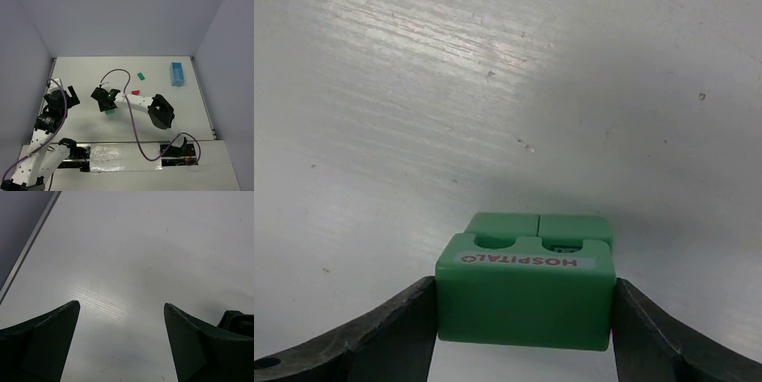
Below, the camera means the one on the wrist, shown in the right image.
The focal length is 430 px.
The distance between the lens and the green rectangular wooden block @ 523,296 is 140mm.
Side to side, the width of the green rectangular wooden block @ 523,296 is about 59mm.
